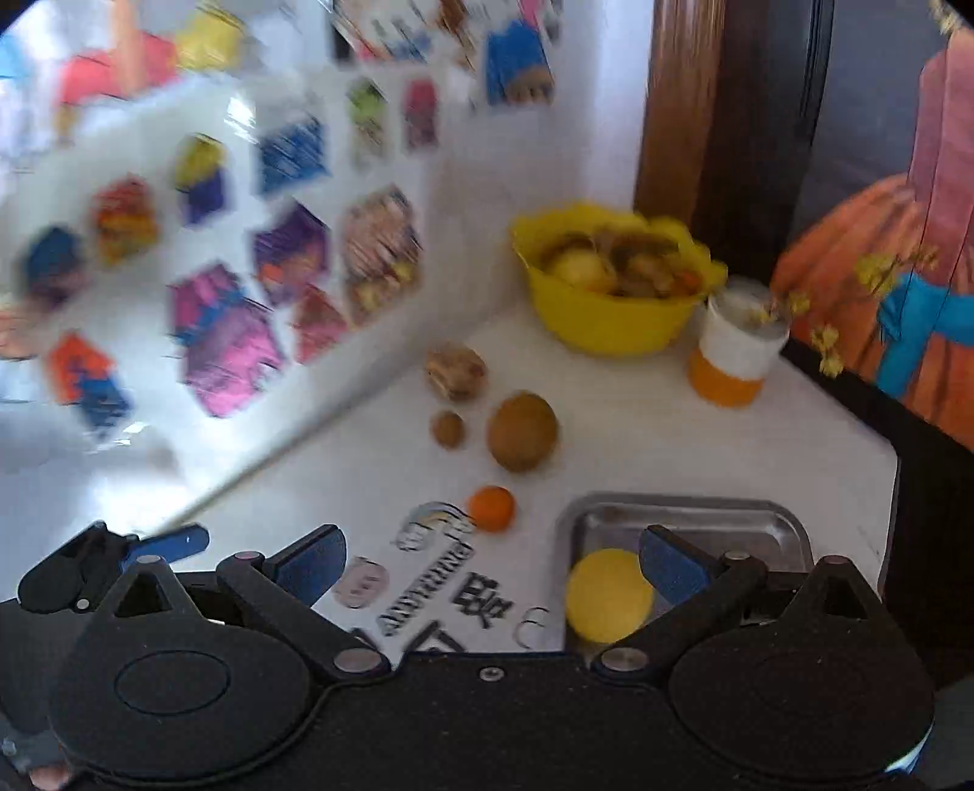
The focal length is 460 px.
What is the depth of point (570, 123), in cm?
43.0
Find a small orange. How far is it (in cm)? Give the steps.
Pixel: (492, 509)
Endpoints: (466, 509), (515, 509)
Size in the image = 515 - 466 = 49 px
Actual size ≈ 3.5 cm
Depth = focal length · actual size / size in the image = 460 · 3.5 / 49 = 32.9 cm
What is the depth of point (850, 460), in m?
0.366
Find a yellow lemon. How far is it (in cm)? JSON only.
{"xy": [607, 597], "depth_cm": 24.9}
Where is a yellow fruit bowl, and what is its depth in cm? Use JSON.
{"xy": [600, 325], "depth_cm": 40.3}
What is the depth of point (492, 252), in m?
0.452
